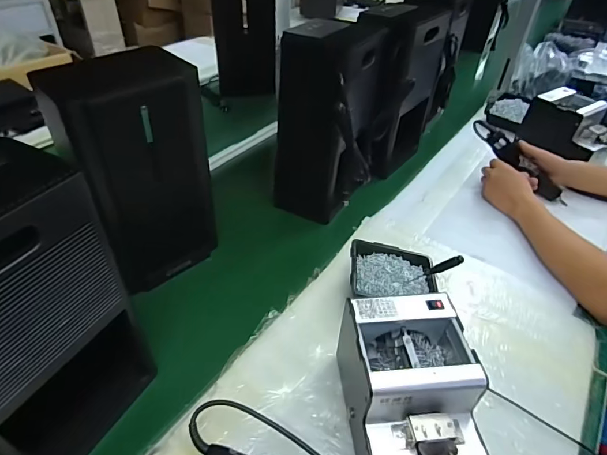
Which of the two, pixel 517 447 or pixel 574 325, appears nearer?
pixel 517 447

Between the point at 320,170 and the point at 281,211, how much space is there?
135mm

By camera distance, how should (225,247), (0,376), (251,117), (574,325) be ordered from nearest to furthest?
1. (0,376)
2. (574,325)
3. (225,247)
4. (251,117)

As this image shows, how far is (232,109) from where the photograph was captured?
50.17 inches

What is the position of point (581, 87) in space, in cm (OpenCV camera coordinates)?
(78.5, -39.8, 117.0)

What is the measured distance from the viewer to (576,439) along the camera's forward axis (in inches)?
20.91

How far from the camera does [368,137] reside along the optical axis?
34.20 inches

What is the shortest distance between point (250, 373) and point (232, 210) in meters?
0.359

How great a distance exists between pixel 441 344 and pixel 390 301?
0.302 ft

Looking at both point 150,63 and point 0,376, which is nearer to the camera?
point 0,376

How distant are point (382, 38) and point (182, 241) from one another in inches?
20.50

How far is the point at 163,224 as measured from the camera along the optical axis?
2.086 ft

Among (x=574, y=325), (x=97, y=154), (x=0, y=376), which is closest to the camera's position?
(x=0, y=376)

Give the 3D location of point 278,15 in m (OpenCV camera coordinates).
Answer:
(-0.101, -0.853, 1.598)

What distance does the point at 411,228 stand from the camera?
0.835m

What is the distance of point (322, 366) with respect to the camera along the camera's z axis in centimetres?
58.1

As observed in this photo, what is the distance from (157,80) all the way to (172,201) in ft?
0.625

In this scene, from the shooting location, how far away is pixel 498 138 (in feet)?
3.069

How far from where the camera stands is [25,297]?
35.3cm

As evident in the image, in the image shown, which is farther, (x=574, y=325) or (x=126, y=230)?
(x=574, y=325)

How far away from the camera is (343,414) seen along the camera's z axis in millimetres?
534

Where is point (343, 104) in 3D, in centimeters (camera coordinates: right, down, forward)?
(6.2, -19.6, 63.8)

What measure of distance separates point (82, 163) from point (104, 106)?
0.278 feet
